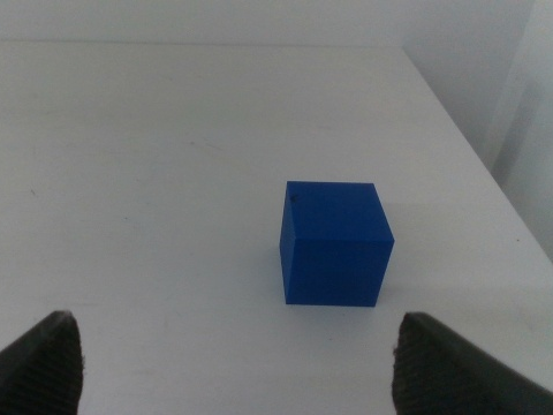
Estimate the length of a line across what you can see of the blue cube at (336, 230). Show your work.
Physical size ≈ 7.1 cm
Opposite edges: (335, 304), (338, 182)
Size in pixels = √((338 - 335)² + (304 - 182)²) = 122 px
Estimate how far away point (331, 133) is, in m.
0.458
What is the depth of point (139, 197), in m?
0.378
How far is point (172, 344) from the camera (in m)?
0.281
